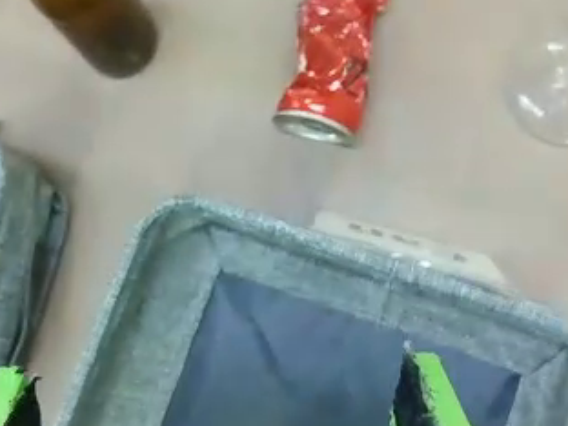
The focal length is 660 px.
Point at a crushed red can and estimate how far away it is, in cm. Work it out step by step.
Pixel: (330, 42)
Edges: (297, 32), (372, 49)
Span in the image = √((372 - 297)² + (49 - 32)²) = 77 px
Real span ≈ 4.7 cm
Depth = focal length · real span / span in the image = 660 · 4.7 / 77 = 40.3 cm
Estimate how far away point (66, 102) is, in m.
0.450
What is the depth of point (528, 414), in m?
0.354
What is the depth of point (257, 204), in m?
0.416
